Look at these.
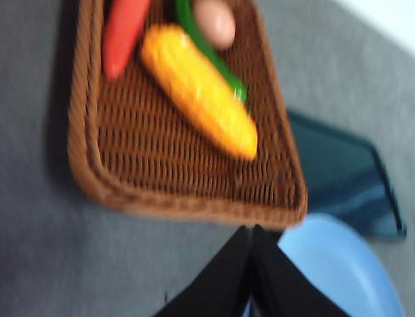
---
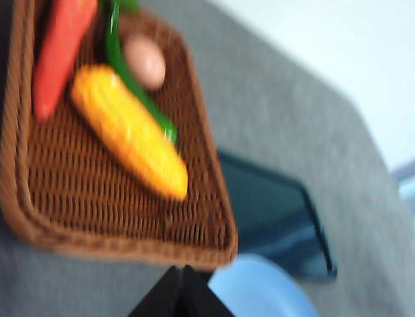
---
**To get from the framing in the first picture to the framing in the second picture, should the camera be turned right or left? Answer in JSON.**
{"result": "right"}

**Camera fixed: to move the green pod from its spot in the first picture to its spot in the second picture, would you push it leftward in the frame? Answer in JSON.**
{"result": "yes"}

